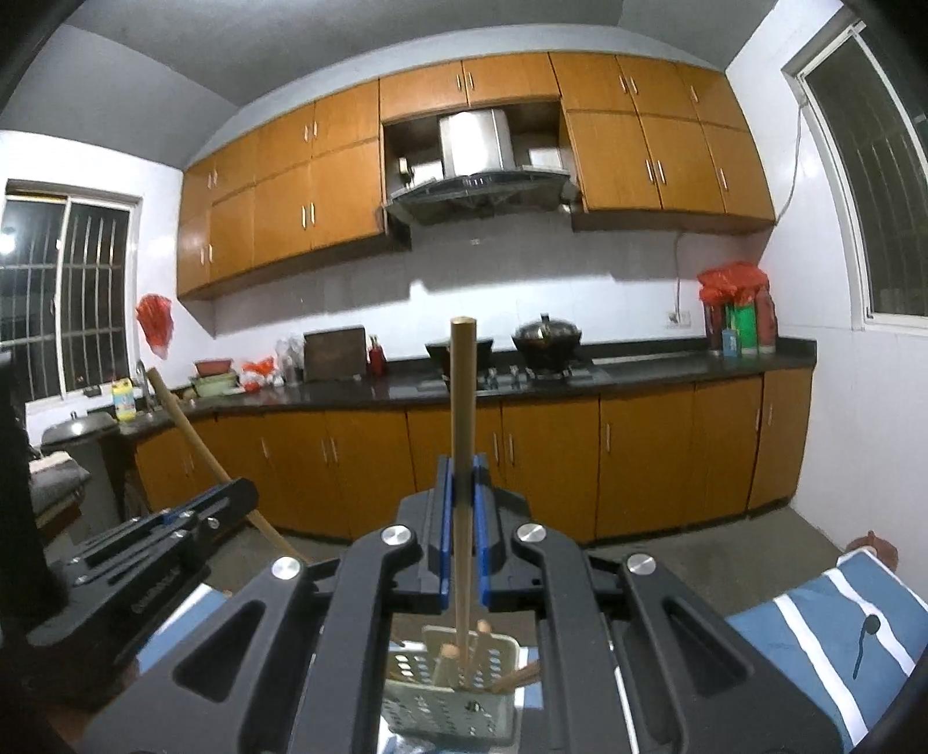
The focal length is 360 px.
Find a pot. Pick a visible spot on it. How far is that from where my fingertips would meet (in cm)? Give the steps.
Where the fingertips would meet: at (465, 476), depth ≈ 12.9 cm
Pot: at (546, 341), depth ≈ 148.7 cm
Forward = object depth - fingertip depth = 148.7 - 12.9 = 135.8 cm
Right of the fingertips ≈ 35.6 cm
Down from the fingertips ≈ -19.1 cm
Total distance = sqrt(forward^2 + right^2 + down^2) = sqrt(135.8^2 + 35.6^2 + (-19.1)^2) = 141.7 cm
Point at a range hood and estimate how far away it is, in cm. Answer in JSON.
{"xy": [481, 181], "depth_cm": 138.2}
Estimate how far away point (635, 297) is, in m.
1.762
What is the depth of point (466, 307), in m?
1.928
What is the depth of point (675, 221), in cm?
147.6
